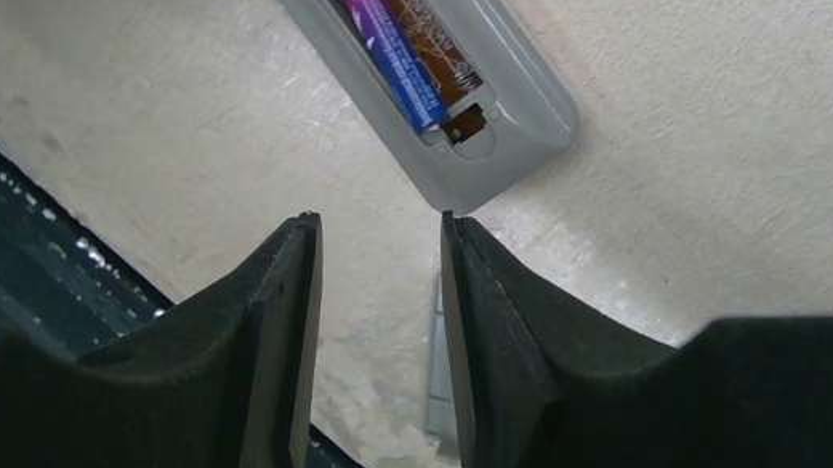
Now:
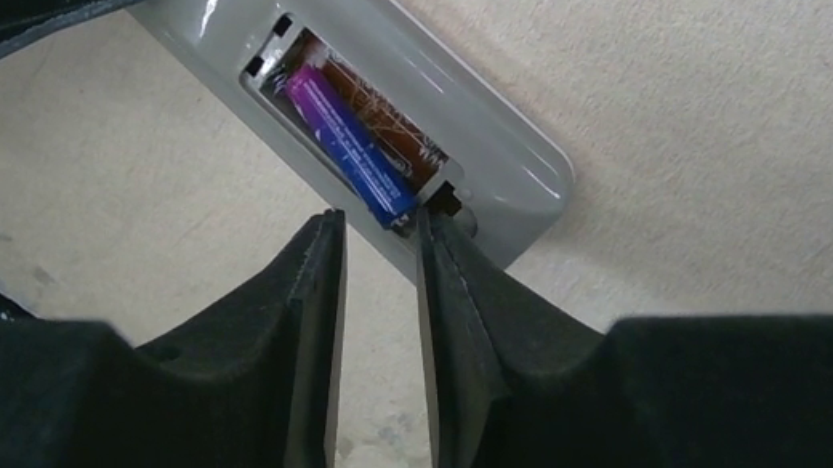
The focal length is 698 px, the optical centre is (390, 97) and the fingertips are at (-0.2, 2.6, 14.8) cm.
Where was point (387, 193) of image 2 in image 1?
[426, 102]
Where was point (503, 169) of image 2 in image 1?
[528, 99]
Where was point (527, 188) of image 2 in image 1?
[545, 119]
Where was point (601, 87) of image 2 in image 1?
[619, 48]
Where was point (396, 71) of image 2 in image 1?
out of view
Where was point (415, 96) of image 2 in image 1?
[465, 23]
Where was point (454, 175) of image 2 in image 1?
[485, 97]
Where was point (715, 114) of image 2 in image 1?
[710, 87]
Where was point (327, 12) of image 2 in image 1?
out of view
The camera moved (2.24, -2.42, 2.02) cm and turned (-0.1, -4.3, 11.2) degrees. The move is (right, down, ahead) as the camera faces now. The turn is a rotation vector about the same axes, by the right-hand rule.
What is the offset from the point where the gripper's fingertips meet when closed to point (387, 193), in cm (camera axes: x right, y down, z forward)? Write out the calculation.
In image 1: (426, 102)
Lens distortion: small
With the camera's turn undone = (426, 102) rotated by (0.1, 4.3, -11.2) degrees = (479, 89)
Parallax in y = 89 - 193 = -104 px
Pixels from centre = 89 - 97 = -8 px
Depth = (focal length · move down - pixels from centre · move ahead) / parallax = (698 · (-2.42) - (-8) · 2.02) / (-104) = (-1689.16 - (-16.16)) / (-104) = -1673 / (-104) = 16.1 cm
Right of the camera = (x - centre x) · depth / focal length = (387 - 390) · 16.1 / 698 = -0.1 cm
Down from the camera = (y - centre y) · depth / focal length = (193 - 97) · 16.1 / 698 = 2.2 cm
Offset = (right, down, depth) - fingertips = (-0.1, 2.2, 16.1) - (-0.2, 2.6, 14.8) = (0.1, -0.4, 1.3) cm
Is that point where the fingertips would close? maybe
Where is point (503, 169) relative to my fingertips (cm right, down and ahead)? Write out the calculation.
In image 1: (528, 99)
Lens distortion: small
With the camera's turn undone = (528, 99) rotated by (0.1, 4.3, -11.2) degrees = (581, 65)
Parallax in y = 65 - 169 = -104 px
Pixels from centre = 65 - 97 = -32 px
Depth = (focal length · move down - pixels from centre · move ahead) / parallax = (698 · (-2.42) - (-32) · 2.02) / (-104) = (-1689.16 - (-64.64)) / (-104) = -1624.52 / (-104) = 15.6 cm
Right of the camera = (x - centre x) · depth / focal length = (503 - 390) · 15.6 / 698 = 2.5 cm
Down from the camera = (y - centre y) · depth / focal length = (169 - 97) · 15.6 / 698 = 1.6 cm
Offset = (right, down, depth) - fingertips = (2.5, 1.6, 15.6) - (-0.2, 2.6, 14.8) = (2.7, -1.0, 0.8) cm
Is that point where the fingertips would close? maybe
